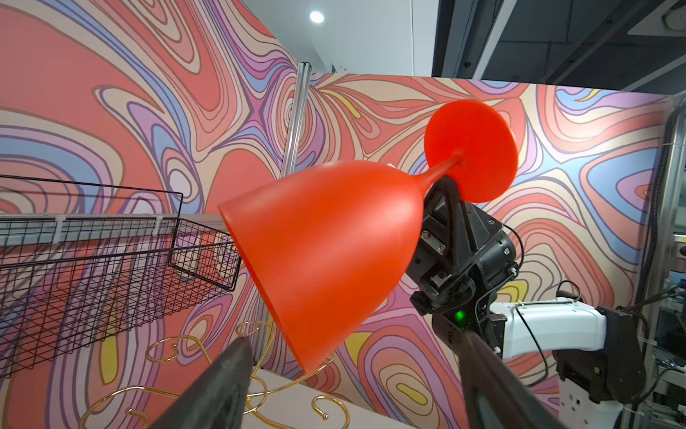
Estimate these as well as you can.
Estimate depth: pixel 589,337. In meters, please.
~0.37 m.
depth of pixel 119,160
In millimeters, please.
~440 mm.
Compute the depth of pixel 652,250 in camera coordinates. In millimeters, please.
~628 mm.
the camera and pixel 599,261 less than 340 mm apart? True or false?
False.
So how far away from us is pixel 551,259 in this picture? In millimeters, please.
~703 mm.
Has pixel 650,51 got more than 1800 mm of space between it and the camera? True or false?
True.
